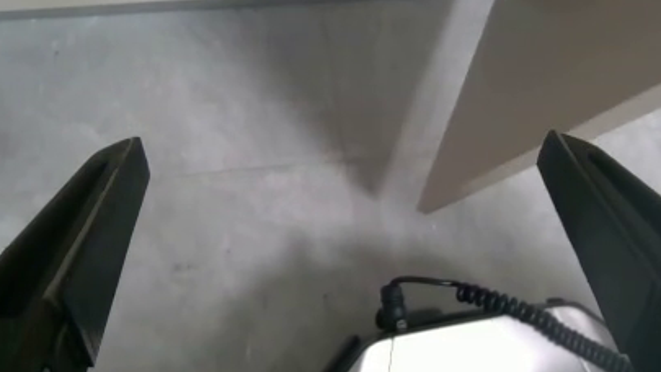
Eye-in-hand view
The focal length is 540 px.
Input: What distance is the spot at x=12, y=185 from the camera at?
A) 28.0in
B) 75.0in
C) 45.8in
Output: A)
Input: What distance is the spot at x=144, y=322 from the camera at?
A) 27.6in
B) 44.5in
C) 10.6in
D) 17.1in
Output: A)
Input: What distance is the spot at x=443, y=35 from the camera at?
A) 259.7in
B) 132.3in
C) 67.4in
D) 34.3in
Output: D)
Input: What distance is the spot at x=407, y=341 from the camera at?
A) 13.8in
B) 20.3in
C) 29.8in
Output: B)
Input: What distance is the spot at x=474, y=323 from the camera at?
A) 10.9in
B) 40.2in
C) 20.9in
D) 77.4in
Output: C)
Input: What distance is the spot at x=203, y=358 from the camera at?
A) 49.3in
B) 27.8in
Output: B)
